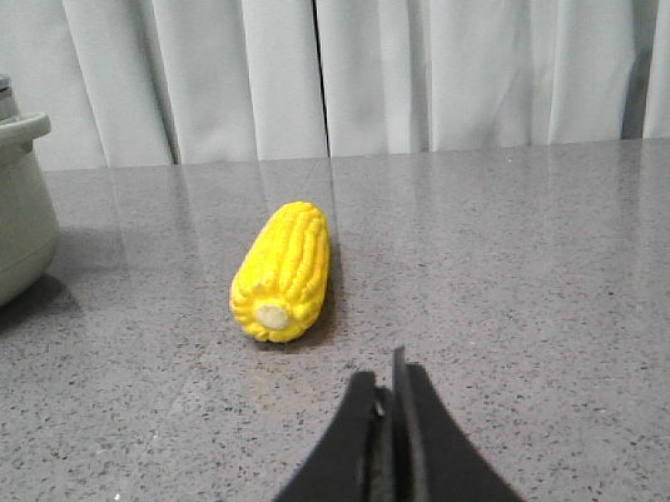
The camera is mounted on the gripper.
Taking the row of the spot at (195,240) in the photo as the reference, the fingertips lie below it.
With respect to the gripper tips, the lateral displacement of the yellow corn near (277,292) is 5.8 cm to the left.
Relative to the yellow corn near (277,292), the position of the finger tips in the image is lower.
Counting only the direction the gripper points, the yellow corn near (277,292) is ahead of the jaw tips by 19.9 cm.
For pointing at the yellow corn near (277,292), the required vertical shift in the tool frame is down.
